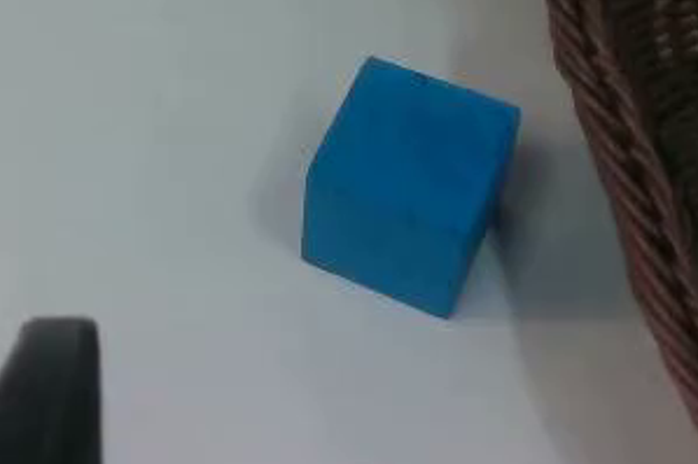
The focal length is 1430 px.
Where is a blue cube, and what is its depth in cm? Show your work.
Location: (407, 183)
Endpoints: (362, 284), (447, 82)
Size in the image = sqrt((447 - 362)^2 + (284 - 82)^2) = 219 px
True size: about 6.7 cm
Distance = focal length * true size / size in the image = 1430 * 6.7 / 219 = 43.7 cm
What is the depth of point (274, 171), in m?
0.471
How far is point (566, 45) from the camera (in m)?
0.426
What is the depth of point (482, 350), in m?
0.427
